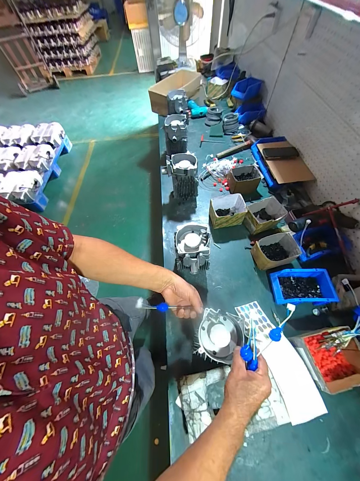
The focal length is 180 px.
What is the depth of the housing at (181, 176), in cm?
85.5
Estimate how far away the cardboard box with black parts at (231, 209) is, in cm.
81.7
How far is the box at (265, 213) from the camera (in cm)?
79.4
